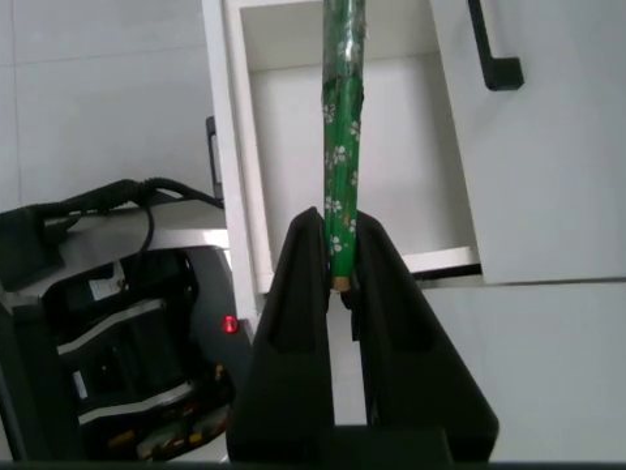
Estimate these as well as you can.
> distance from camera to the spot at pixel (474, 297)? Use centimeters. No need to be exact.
The depth is 41 cm.
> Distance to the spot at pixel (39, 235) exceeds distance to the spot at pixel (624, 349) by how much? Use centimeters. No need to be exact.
That's about 42 cm.
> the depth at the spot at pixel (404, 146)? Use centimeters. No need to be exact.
59 cm, roughly.
